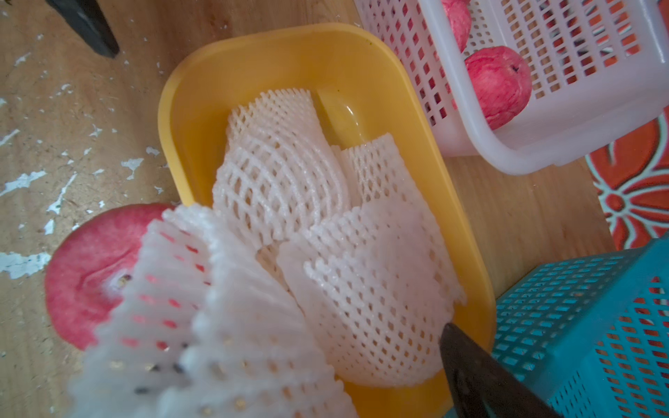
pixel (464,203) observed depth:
25.8cm
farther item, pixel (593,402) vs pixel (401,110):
pixel (593,402)
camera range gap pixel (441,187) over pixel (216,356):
10.4cm
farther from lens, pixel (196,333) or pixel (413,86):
pixel (413,86)
